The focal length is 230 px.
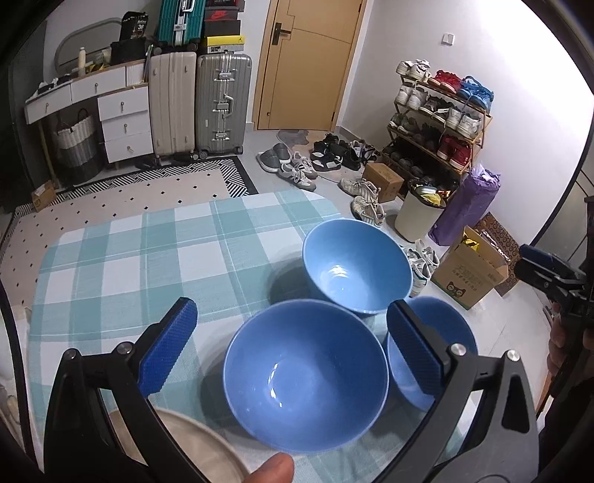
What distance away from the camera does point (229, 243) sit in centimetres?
49.0

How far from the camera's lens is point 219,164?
6.012 feet

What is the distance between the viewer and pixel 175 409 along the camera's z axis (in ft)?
0.762

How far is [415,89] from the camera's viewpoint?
141.1 cm

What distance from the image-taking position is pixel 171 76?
1.182m

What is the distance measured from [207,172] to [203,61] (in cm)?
90.3

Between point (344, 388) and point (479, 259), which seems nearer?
point (344, 388)

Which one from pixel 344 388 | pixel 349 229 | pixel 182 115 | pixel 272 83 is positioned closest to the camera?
pixel 344 388

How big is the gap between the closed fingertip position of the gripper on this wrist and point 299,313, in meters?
0.195

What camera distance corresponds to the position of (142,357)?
60 mm

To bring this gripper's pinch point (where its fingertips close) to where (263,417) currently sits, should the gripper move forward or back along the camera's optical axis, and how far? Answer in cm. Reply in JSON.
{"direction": "forward", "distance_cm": 8.7}

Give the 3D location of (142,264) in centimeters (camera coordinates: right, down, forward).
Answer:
(-30.9, 6.2, 40.1)

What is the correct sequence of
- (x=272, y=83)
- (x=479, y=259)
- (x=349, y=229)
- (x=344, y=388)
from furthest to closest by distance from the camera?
(x=272, y=83), (x=479, y=259), (x=349, y=229), (x=344, y=388)

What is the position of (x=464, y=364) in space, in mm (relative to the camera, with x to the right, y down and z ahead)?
(61, 45, 52)

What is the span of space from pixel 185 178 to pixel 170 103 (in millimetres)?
625

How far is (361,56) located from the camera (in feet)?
7.055

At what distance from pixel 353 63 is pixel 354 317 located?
3082 millimetres

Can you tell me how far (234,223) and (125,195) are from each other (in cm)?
142.3

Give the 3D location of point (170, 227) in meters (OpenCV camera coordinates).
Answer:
(-0.283, -0.018, 0.488)

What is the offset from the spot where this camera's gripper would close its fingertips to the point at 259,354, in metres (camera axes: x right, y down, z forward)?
(-0.043, 0.132, 0.155)

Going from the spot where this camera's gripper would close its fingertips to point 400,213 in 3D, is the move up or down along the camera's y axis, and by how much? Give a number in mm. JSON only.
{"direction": "up", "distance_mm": 189}

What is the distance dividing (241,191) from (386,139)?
1.736 meters

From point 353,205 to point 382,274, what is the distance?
134.1cm

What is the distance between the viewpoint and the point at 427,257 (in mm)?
1210

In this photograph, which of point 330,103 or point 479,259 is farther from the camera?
point 330,103

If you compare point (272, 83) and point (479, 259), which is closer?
point (479, 259)

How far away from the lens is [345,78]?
2331mm
